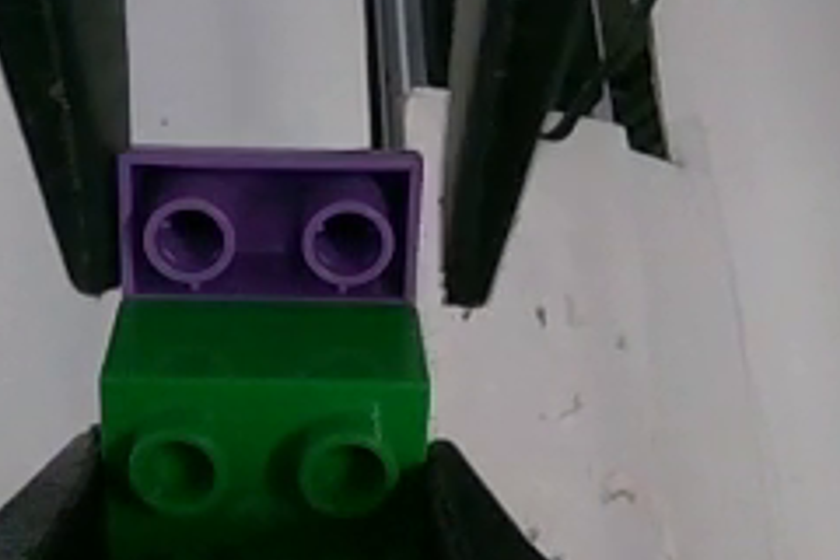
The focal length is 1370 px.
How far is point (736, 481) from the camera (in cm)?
49.4
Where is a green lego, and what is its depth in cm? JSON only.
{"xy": [260, 425], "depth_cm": 13.4}
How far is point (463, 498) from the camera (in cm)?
12.5
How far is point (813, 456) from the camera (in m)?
0.514
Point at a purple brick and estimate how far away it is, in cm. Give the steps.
Position in the image: (222, 222)
Edges: (267, 299), (270, 152)
Size in pixels = √((270 - 267)² + (299 - 152)²) = 147 px
Real size ≈ 1.6 cm
Depth = focal length · real size / size in pixels = 1370 · 1.6 / 147 = 14.9 cm
